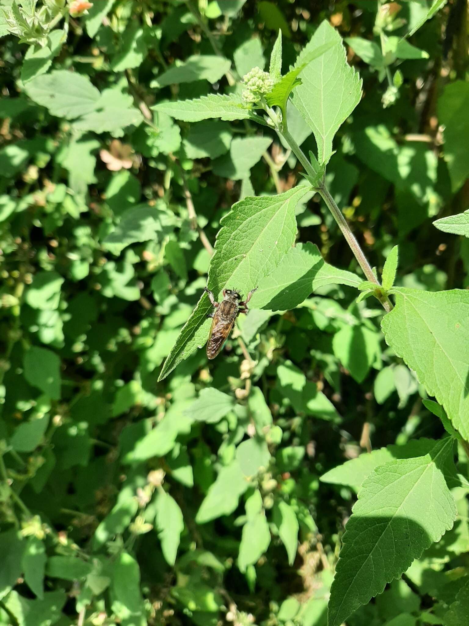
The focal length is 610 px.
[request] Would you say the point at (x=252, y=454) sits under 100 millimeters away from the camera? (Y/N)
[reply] N
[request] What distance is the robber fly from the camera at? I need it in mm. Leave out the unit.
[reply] 216
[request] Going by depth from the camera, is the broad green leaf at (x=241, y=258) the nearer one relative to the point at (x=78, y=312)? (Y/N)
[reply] Y
